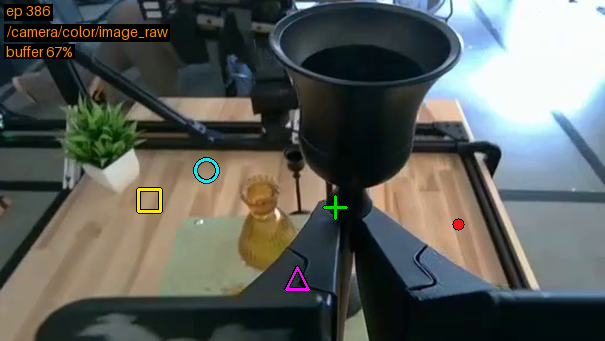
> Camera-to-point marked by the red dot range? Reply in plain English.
The z-distance from the camera to the point marked by the red dot is 23.3in.
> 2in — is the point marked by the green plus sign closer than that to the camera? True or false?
False
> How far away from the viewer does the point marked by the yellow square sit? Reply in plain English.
The point marked by the yellow square appears at a camera distance of 26.0in.
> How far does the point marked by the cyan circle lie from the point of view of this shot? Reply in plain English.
The distance from the camera to the point marked by the cyan circle comes out to 27.9in.
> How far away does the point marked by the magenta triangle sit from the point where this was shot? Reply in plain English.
From the viewpoint of this photo, the point marked by the magenta triangle is 2.5in away.
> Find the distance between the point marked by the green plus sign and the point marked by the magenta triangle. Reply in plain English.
distance from the point marked by the green plus sign to the point marked by the magenta triangle is roughly 1.4in
